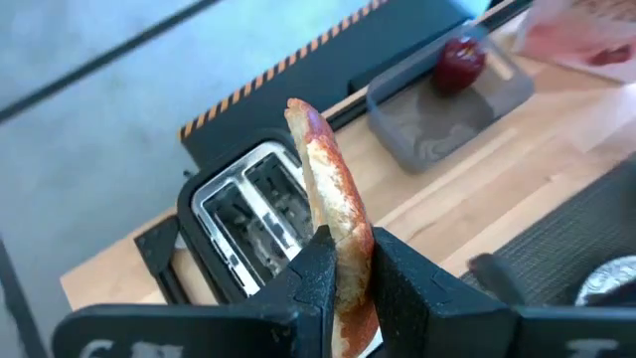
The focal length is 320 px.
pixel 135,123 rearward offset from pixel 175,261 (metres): 0.97
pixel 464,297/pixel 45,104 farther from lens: pixel 45,104
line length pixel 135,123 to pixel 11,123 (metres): 0.57
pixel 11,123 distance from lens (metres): 1.43
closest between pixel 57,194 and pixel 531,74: pixel 531,74
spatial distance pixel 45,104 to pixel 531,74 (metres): 1.86
